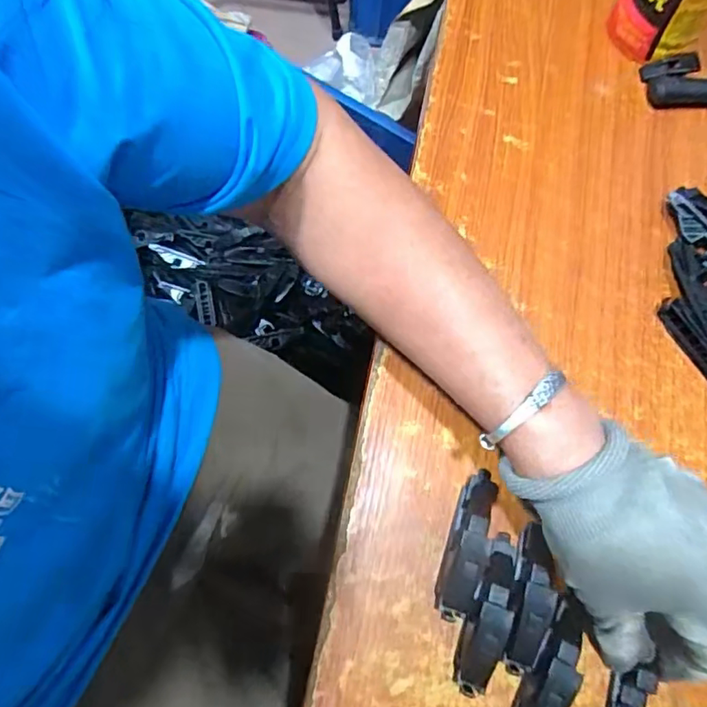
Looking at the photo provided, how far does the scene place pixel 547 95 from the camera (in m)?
0.42

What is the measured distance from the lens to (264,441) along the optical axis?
0.45 meters

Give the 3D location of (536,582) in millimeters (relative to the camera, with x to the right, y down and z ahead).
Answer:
(99, 123, 300)

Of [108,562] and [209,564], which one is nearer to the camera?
[108,562]

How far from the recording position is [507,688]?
30.4 centimetres

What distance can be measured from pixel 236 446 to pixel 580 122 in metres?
0.37

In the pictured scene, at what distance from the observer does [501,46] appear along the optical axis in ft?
1.42

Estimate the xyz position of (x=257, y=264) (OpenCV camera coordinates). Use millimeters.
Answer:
(-123, -114, 697)

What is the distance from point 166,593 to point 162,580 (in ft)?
0.03

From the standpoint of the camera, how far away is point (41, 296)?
0.729 feet

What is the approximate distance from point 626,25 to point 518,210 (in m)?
0.19

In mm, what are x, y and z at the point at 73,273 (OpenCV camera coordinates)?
(-117, -34, 227)

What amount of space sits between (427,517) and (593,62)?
1.263 ft

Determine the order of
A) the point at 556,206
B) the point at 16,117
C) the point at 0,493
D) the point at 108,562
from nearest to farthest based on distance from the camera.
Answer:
the point at 16,117, the point at 0,493, the point at 108,562, the point at 556,206

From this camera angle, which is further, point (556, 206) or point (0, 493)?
point (556, 206)

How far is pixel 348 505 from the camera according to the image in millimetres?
324

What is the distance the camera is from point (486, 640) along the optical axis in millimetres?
294

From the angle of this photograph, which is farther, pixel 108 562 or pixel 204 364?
pixel 204 364

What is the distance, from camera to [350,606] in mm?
309

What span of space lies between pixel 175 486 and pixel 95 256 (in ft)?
0.77

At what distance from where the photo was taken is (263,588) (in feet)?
1.40

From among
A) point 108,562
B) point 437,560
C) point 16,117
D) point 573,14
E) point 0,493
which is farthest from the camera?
point 573,14

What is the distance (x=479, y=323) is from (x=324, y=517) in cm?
23.3
